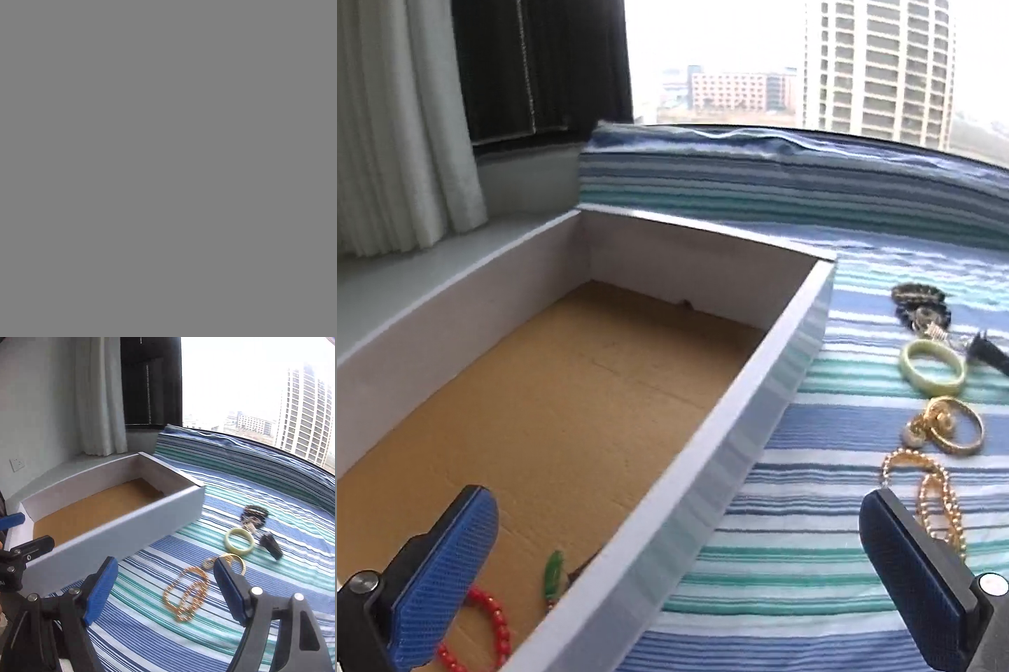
Q: Is it the surface at (748, 252) or the white curtain near (387, 78) that's farther from the camera?
A: The white curtain near (387, 78), I'd say.
Q: Is the surface at (577, 37) set back farther from the camera than the surface at (483, 639)?
A: Yes.
Q: Please give distance of the surface at (483, 639) from the white curtain near (387, 78).
A: It comes to 79.8cm.
Q: Please determine how far apart the surface at (834, 210) and the surface at (416, 120) are.
A: They're about 72.6cm apart.
Q: Tell me how far into the scene the surface at (834, 210) sits, measured from the camera.
A: Its depth is about 64.8cm.
Q: I'm trying to tell which is farther from the camera, the surface at (760, 27) or the surface at (416, 120).
A: The surface at (760, 27).
Q: What's the 3D distance the surface at (760, 27) to the surface at (577, 37)?
A: Around 35.4cm.
Q: Need depth of the surface at (905, 123) from the camera.
A: It's 73.6cm away.
